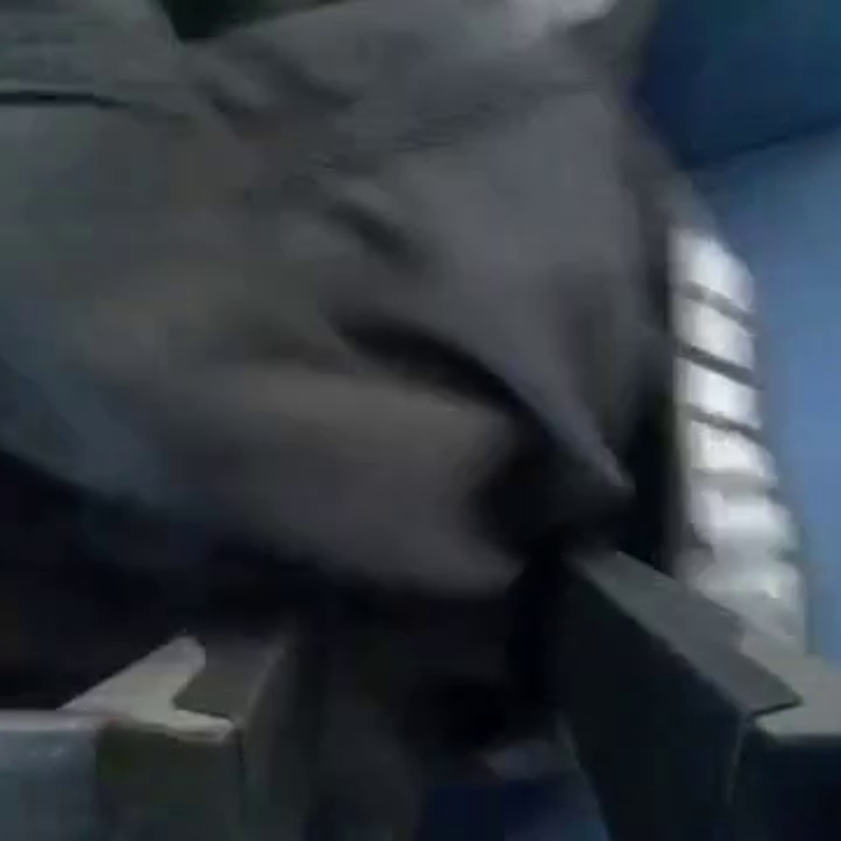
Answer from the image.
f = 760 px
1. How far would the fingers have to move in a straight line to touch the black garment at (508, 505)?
22 millimetres
